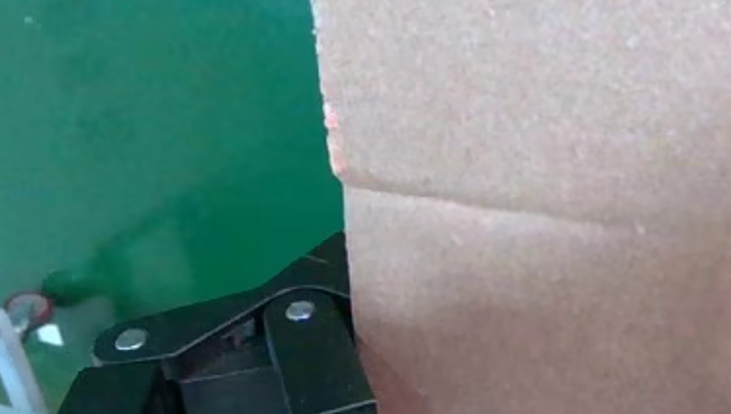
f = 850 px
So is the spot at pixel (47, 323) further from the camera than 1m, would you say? Yes
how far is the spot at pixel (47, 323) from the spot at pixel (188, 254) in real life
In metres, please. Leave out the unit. 0.51
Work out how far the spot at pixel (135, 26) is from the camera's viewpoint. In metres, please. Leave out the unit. 1.52
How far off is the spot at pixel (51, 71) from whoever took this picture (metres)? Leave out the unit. 1.68
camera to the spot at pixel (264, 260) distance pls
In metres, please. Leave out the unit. 1.64
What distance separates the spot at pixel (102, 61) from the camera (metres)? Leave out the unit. 1.60
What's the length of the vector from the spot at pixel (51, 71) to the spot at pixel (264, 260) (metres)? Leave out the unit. 0.53
